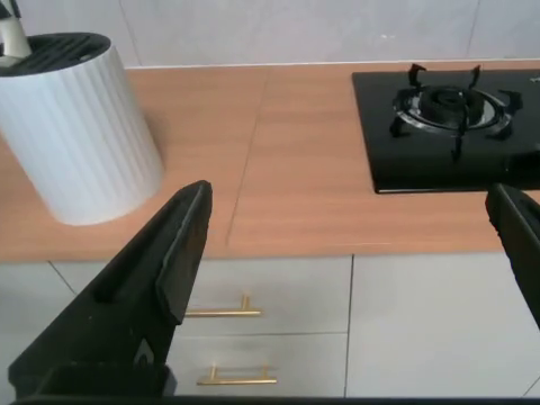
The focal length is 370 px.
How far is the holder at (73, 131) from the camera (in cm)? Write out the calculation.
True span ≈ 23.1 cm
Endpoints: (29, 41), (116, 216)
Span in pixels = sqrt((116 - 29)^2 + (216 - 41)^2) = 195 px
Distance from the camera = focal length * true span / span in pixels = 370 * 23.1 / 195 = 43.8 cm
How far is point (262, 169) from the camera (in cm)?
56.6
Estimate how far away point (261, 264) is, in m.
0.494
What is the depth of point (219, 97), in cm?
75.4
